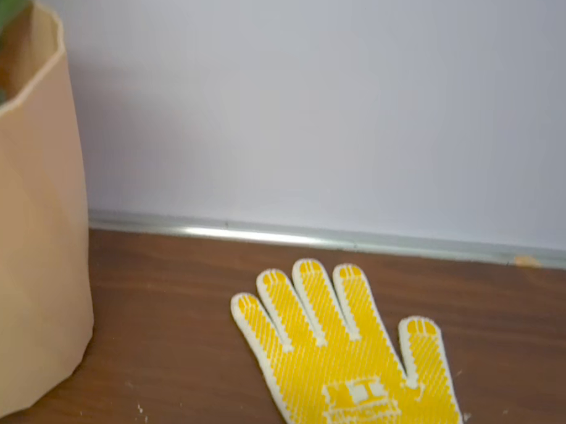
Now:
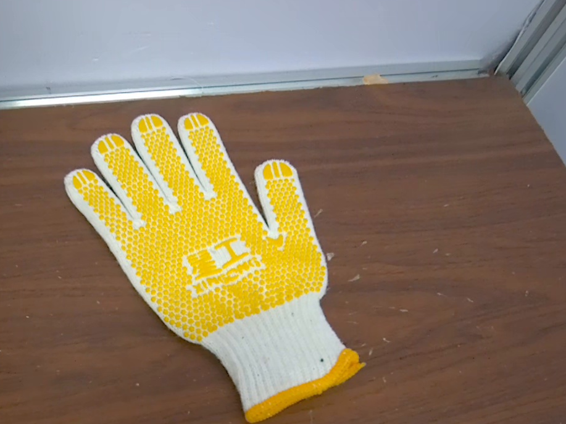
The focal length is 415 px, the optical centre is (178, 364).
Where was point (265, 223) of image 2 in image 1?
[405, 372]
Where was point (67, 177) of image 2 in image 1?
[234, 298]
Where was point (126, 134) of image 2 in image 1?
[288, 272]
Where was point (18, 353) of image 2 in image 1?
out of view
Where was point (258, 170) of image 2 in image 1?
[402, 323]
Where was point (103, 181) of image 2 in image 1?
[262, 307]
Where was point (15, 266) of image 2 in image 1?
[177, 360]
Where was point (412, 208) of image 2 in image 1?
[562, 391]
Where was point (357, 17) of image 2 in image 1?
[516, 208]
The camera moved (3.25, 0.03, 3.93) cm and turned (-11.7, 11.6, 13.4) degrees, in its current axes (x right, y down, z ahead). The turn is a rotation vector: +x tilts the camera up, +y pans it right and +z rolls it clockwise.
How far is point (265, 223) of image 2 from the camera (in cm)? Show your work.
Same point in image 1: (405, 372)
Lens distortion: small, but non-square pixels can throw off triangulation
Depth ≈ 28.5 cm
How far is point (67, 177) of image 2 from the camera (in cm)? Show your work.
Same point in image 1: (234, 298)
Lens distortion: small, but non-square pixels can throw off triangulation
Depth ≈ 28.1 cm
